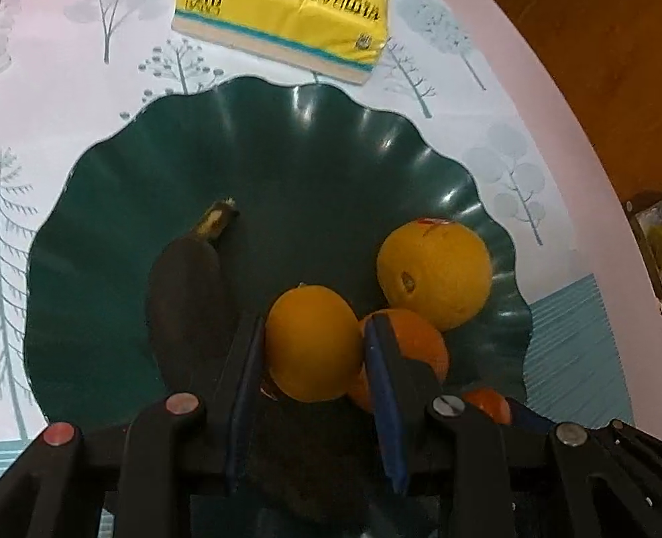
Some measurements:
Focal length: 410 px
Where along the depth axis is pixel (x=634, y=145), counting from the camera (centimetres)?
Answer:
123.5 cm
So how far away from us is pixel (x=93, y=78) in this picture (centimetres)?
Answer:
19.5 cm
Where along the depth axis is pixel (x=240, y=280), counting from the camera (centimetres)?
Answer:
18.4 cm
Give me the range from the camera to pixel (x=428, y=325). I need it in centimetres.
Answer:
16.9 cm
Is pixel (x=81, y=90) located more distant from the camera compared to pixel (x=64, y=206)?
Answer:
yes
